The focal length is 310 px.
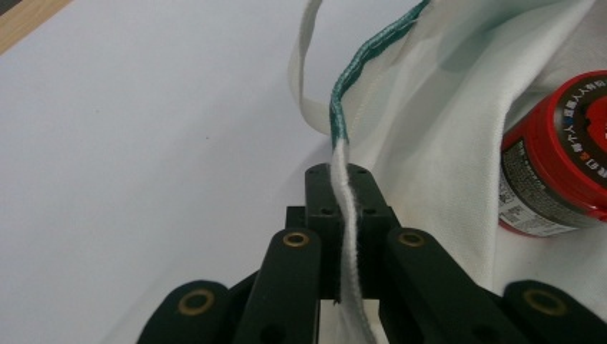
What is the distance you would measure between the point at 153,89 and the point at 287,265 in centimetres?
22.5

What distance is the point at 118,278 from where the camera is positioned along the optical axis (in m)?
0.192

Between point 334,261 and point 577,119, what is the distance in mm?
125

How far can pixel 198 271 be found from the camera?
191mm

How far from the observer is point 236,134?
0.731ft

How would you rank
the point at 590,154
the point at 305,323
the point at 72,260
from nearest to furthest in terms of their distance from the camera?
the point at 305,323 → the point at 590,154 → the point at 72,260

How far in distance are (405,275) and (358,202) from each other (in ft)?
0.093

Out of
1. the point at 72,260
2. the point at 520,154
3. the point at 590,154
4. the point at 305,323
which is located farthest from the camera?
the point at 72,260

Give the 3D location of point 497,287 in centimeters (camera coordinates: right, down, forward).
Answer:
(11.0, 6.5, 17.5)

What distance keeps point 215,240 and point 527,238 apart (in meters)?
0.190

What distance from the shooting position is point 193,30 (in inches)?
10.22

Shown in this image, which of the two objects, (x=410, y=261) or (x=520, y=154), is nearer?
(x=410, y=261)

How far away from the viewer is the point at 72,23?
10.70 inches

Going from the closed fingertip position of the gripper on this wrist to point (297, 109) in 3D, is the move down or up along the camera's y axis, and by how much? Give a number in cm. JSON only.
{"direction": "up", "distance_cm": 5.3}

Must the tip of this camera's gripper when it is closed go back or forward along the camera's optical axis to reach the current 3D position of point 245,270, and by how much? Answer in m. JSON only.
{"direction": "forward", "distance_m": 0.076}

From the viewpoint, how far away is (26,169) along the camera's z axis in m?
0.223

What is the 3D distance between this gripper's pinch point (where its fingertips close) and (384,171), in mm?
79

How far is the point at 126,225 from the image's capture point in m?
0.204

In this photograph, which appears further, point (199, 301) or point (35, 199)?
point (35, 199)

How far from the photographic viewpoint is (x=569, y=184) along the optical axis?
5.04 inches

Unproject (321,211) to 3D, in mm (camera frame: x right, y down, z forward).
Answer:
(5, 11, 86)

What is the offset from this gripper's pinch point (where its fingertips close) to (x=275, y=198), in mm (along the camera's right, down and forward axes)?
(-28, 10, 91)

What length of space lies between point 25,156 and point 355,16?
27.6cm

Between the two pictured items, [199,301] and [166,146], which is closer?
[199,301]

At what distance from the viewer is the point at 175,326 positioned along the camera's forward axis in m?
0.052

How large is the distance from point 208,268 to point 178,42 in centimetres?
18.5

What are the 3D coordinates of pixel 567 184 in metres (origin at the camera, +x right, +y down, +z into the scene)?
(0.110, 0.005, 0.128)
